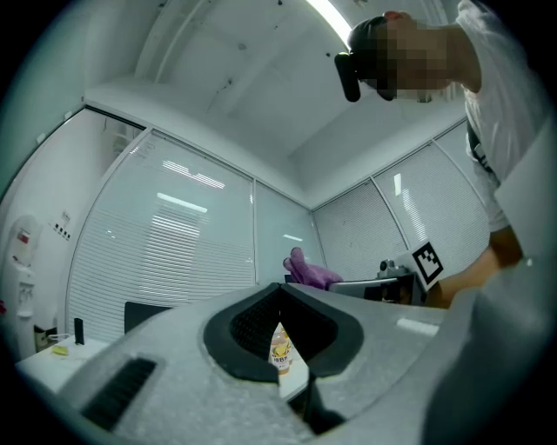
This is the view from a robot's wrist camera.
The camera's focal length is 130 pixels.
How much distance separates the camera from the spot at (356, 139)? Somewhere near 193.9 centimeters.
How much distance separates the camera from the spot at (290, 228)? Somewhere near 168.2 centimeters.
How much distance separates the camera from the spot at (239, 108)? Somewhere near 179.2 centimeters.
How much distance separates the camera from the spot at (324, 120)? Somewhere near 227.6 centimeters.
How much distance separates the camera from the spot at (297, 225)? Somewhere near 182.5 centimeters.
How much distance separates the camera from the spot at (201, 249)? Somewhere near 84.8 centimeters.
